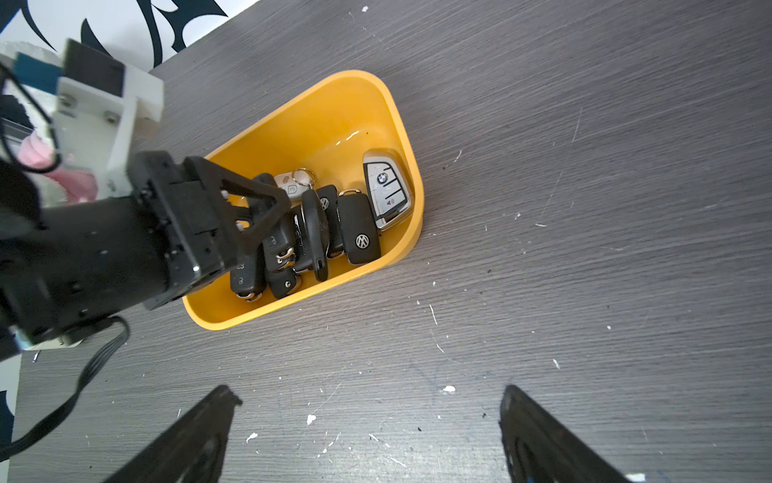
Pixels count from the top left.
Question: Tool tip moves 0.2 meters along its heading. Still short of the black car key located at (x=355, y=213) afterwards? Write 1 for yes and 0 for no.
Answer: 0

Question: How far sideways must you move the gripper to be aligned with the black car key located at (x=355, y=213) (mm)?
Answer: left: 20

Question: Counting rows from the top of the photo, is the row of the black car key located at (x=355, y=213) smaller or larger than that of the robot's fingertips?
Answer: smaller

